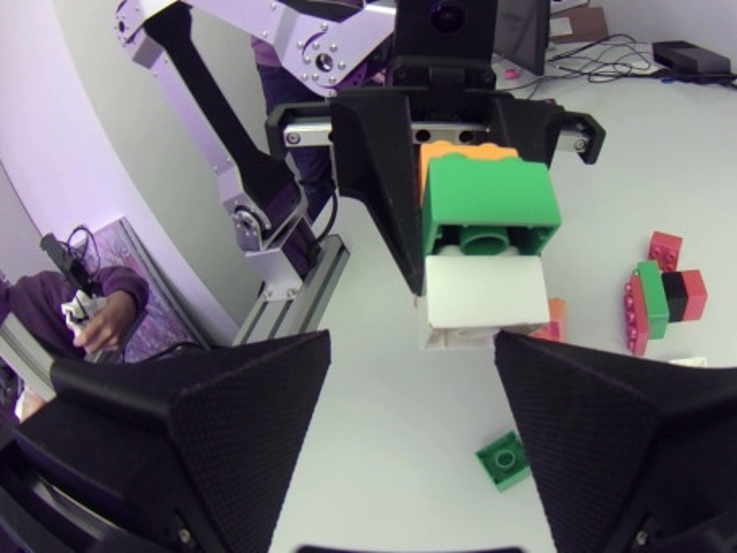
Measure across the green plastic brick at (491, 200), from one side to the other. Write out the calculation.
Actual span ≈ 2.5 cm
Edge pixels: (491, 160), (491, 254)
Span in pixels = 254 − 160 = 94 px
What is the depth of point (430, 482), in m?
0.23
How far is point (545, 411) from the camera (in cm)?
8.3
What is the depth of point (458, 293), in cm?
9.1
